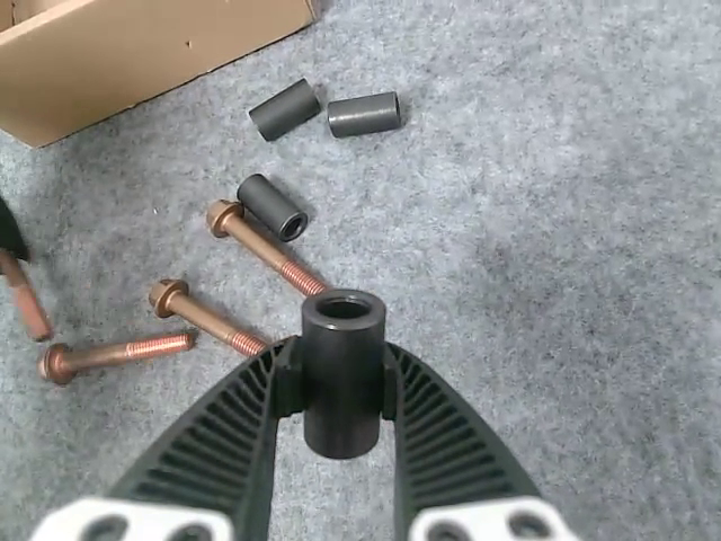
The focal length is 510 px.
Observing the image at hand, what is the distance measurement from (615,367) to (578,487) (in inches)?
1.95

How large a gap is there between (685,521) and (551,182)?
147 mm

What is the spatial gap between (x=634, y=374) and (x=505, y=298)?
59mm

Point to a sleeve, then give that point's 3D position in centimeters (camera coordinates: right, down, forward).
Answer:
(343,366), at (-0.6, 2.1, 11.2)

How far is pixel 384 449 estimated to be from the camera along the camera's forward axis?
0.217m

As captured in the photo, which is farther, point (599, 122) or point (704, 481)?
point (599, 122)

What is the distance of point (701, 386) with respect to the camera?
201 mm

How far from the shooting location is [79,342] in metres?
0.261

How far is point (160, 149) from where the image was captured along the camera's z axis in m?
0.288

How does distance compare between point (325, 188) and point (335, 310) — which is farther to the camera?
point (325, 188)

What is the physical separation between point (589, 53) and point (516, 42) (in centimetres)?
3.6

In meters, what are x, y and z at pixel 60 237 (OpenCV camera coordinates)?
(-0.172, -0.019, 0.283)

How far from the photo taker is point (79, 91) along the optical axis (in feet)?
0.913

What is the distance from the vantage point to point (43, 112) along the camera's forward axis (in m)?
0.282

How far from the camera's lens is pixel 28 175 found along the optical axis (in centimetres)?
30.1

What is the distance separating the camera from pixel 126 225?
0.276 metres

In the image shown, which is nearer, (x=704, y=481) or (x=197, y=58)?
(x=704, y=481)

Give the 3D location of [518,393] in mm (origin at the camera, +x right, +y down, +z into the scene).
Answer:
(62, 51, 213)
